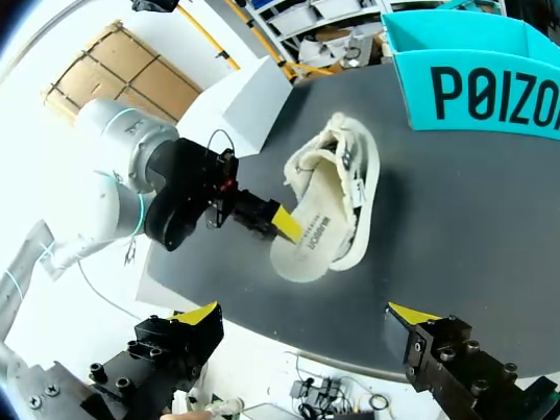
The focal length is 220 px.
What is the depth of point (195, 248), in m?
0.496
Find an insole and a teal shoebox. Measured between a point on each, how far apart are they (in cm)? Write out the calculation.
Insole: pixel (301, 262), depth: about 22.8 cm
Teal shoebox: pixel (443, 67), depth: about 19.2 cm
Offset across the image: about 32.1 cm
Depth offset = 22.8 - 19.2 = 3.6 cm
Straight-line distance = sqrt(offset across the image^2 + depth offset^2) = sqrt(32.1^2 + 3.6^2) = 32.3 cm
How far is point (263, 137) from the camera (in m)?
0.522
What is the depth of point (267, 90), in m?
0.507
